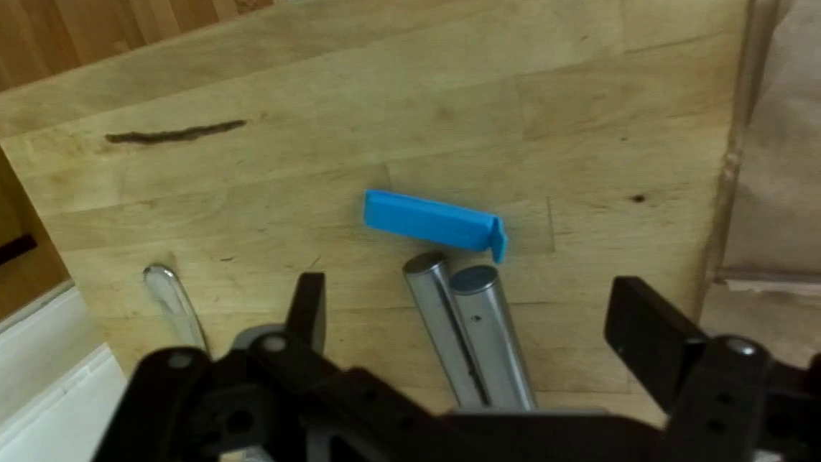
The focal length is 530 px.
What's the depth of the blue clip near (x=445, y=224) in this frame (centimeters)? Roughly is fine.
21 centimeters

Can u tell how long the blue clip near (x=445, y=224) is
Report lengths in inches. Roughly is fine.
2 inches

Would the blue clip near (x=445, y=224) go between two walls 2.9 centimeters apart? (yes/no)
yes

